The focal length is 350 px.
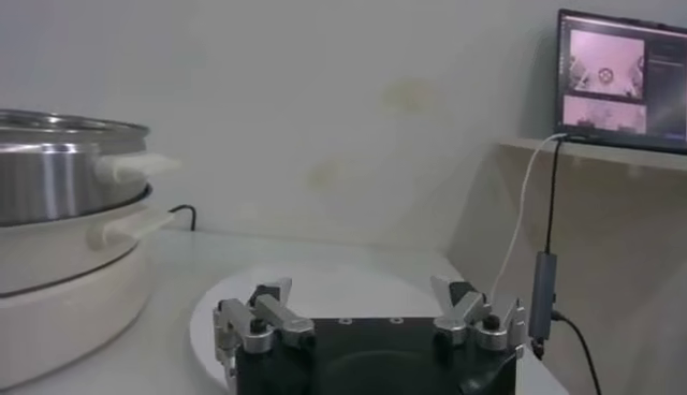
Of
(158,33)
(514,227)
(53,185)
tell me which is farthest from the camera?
(514,227)

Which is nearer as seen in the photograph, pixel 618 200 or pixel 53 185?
pixel 53 185

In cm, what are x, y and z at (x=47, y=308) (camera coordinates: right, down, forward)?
(-25.2, 8.8, 29.5)

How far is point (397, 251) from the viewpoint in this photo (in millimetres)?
756

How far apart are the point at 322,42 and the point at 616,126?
604mm

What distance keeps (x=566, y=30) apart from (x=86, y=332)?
90.3 centimetres

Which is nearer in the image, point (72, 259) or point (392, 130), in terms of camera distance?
point (72, 259)

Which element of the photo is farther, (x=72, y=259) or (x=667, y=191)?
(x=667, y=191)

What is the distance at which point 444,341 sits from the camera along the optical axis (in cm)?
14.8

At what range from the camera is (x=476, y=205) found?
784 millimetres

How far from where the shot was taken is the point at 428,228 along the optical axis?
0.785 metres

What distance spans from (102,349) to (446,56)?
0.731m

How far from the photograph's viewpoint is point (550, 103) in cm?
75.1

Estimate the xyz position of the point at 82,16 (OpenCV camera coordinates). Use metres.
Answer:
(-0.478, -0.339, 0.634)

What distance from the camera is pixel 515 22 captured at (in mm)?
715

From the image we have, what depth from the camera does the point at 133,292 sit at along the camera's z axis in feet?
1.281

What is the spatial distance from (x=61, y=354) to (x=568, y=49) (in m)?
0.906

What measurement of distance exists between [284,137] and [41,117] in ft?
1.246

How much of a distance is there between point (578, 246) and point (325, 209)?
0.511m

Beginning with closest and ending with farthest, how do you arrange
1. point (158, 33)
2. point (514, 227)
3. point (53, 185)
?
point (53, 185)
point (158, 33)
point (514, 227)

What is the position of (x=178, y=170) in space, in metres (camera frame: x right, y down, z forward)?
(-0.338, -0.068, 0.712)

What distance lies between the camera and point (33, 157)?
0.896 feet

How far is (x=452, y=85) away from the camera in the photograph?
2.388ft
